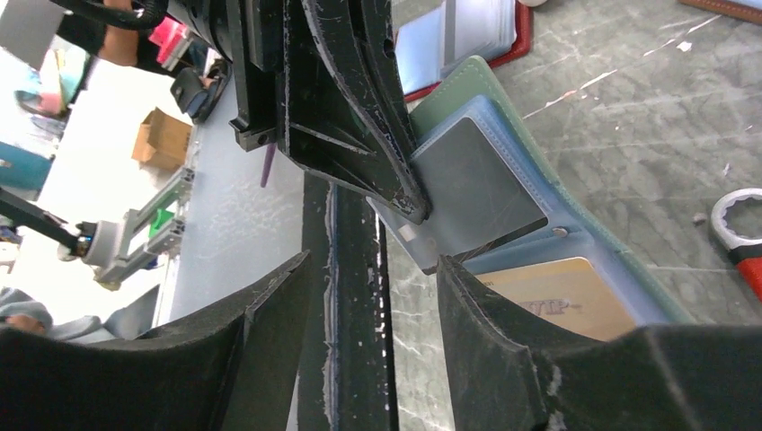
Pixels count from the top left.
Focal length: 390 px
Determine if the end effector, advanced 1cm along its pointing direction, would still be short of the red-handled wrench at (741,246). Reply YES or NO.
YES.
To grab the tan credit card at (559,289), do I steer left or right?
Right.
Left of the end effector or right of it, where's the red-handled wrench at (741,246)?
Right.
